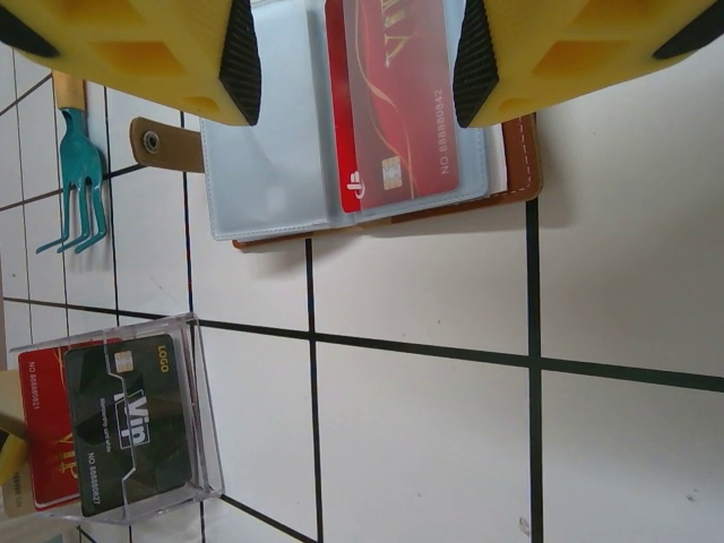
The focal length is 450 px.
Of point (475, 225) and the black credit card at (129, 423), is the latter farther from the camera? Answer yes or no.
yes
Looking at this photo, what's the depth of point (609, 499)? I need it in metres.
0.132
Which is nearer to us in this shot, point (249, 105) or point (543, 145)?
point (249, 105)
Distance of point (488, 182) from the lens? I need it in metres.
0.140
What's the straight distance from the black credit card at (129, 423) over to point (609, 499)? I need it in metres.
0.229
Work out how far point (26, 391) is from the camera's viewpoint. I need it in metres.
0.243
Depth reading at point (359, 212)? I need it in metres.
0.169
